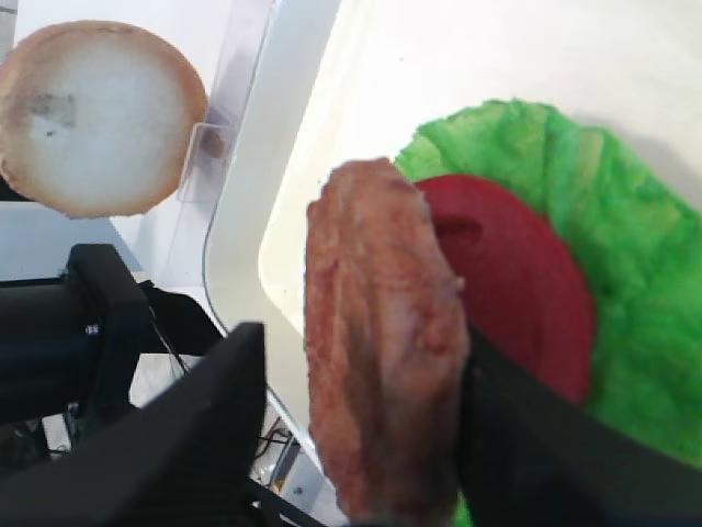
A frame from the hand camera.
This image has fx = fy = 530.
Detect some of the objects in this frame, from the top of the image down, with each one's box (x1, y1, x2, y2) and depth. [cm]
white plastic tray: [206, 0, 702, 424]; 13.9 cm
green toy lettuce leaf: [396, 101, 702, 467]; 12.0 cm
red toy tomato slice: [417, 175, 596, 403]; 12.8 cm

